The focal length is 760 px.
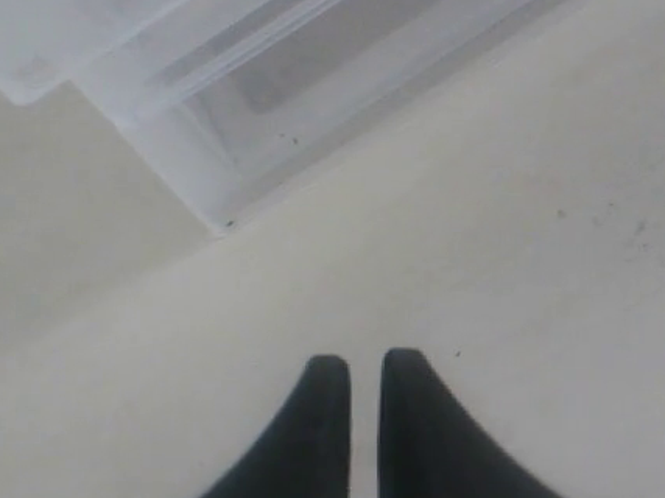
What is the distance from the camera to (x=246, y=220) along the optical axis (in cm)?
35.6

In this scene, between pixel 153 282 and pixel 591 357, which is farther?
pixel 153 282

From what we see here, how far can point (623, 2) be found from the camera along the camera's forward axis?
0.338m

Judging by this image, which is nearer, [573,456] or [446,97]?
[573,456]

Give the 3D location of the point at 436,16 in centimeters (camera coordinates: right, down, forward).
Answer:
(5.1, -11.5, 37.4)

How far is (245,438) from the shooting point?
28.8 centimetres

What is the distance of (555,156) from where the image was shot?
306mm

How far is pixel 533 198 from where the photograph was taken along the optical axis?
0.981 feet

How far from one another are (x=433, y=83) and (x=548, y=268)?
0.122 metres

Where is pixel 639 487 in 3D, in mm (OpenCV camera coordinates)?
(90, 70, 224)

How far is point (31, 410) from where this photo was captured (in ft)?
1.110

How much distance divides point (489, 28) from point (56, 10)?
23.6cm

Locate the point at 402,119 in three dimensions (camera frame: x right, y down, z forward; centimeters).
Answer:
(3.3, -6.1, 35.4)

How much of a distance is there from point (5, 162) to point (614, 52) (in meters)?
0.345

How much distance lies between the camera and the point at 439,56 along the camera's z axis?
0.366 meters

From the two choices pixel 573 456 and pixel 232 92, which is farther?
pixel 232 92

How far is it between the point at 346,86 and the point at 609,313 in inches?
7.01

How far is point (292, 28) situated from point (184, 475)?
0.181 m

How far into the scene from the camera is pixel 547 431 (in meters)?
0.245

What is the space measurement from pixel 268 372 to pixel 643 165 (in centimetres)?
16.4

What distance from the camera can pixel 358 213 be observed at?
33.1 centimetres
